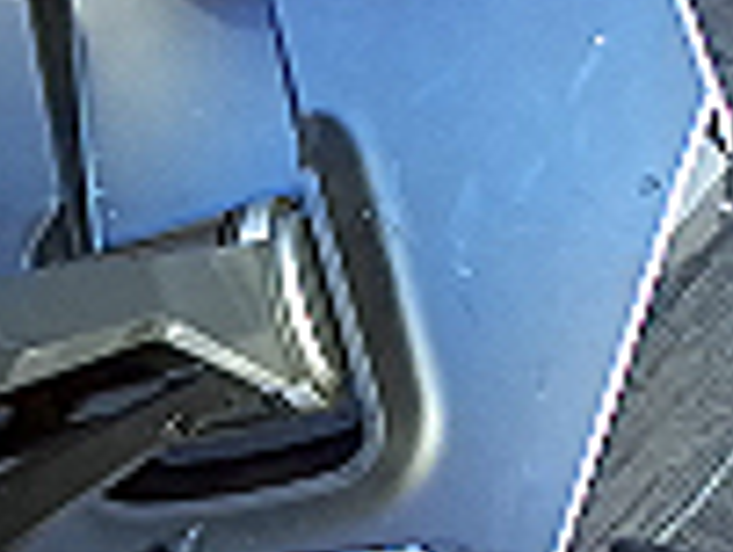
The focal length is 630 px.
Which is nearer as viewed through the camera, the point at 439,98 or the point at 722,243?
the point at 439,98

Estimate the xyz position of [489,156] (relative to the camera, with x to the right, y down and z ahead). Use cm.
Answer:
(7.5, -7.4, 39.7)

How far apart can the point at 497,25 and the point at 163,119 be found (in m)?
0.25

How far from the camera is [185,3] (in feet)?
1.59

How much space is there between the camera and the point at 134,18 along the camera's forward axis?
0.49 m

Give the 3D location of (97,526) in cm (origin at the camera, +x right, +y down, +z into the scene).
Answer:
(-19.4, 18.2, 44.4)

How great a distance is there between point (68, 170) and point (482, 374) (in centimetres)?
33.9

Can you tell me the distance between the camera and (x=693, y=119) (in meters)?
0.38

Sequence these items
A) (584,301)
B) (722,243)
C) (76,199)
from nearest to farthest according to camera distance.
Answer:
(584,301)
(76,199)
(722,243)

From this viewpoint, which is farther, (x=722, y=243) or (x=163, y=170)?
(x=722, y=243)

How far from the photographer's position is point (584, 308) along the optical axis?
1.256 feet

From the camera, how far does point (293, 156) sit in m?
0.44

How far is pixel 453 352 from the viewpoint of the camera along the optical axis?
39.4cm

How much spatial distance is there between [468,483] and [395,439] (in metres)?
0.05

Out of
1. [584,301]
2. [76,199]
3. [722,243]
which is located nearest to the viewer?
[584,301]

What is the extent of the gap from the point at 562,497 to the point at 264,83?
1.097 ft

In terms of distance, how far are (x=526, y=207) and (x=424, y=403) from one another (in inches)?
5.24

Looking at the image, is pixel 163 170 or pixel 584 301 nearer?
pixel 584 301

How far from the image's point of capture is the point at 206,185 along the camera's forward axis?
458 mm

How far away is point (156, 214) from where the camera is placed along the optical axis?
46.3 cm

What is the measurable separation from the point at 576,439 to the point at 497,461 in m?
0.05

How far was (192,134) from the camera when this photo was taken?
1.528 ft

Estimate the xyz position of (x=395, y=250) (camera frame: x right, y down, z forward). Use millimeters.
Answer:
(17, -16, 404)
